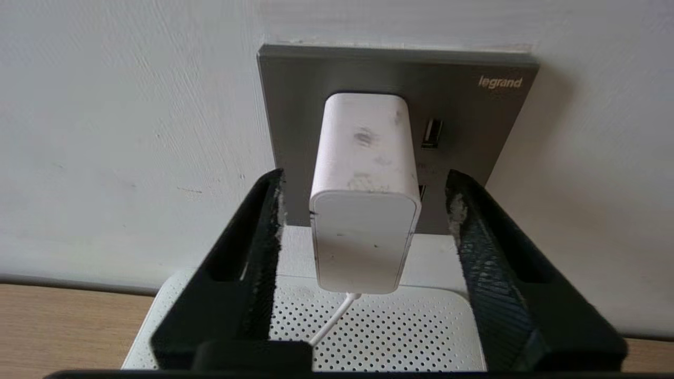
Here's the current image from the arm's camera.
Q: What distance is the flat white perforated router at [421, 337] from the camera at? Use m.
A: approximately 0.215 metres
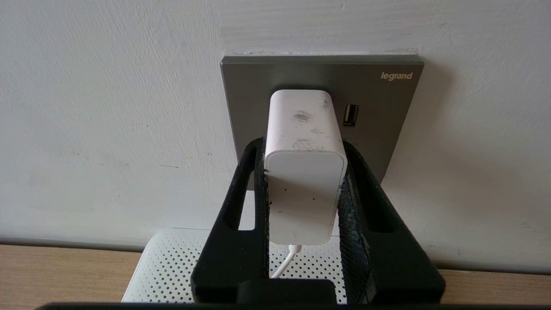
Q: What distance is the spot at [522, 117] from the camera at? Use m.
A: approximately 0.139 metres
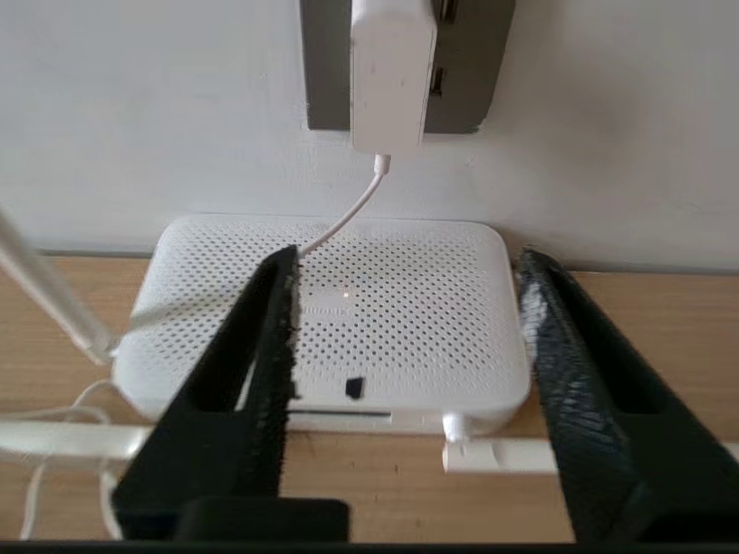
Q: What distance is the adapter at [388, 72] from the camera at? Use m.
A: approximately 0.182 metres
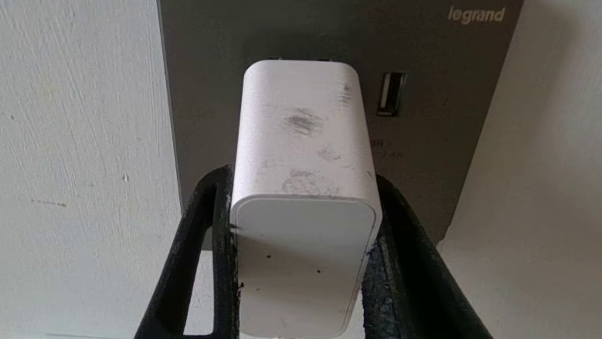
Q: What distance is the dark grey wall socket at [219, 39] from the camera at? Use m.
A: approximately 0.130 metres
